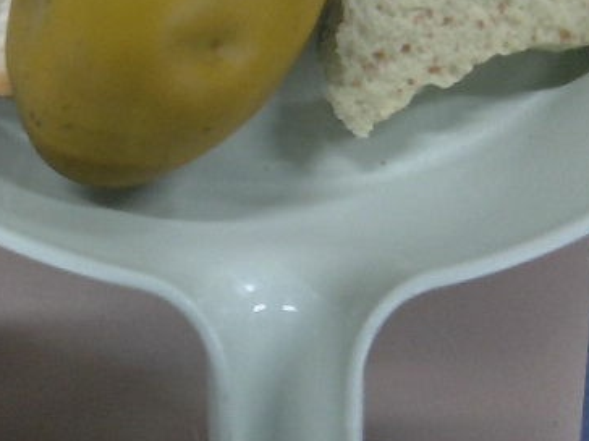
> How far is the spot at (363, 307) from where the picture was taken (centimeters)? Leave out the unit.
14.4
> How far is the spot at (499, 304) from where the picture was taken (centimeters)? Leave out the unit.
22.8
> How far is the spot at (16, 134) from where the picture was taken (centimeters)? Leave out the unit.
17.5
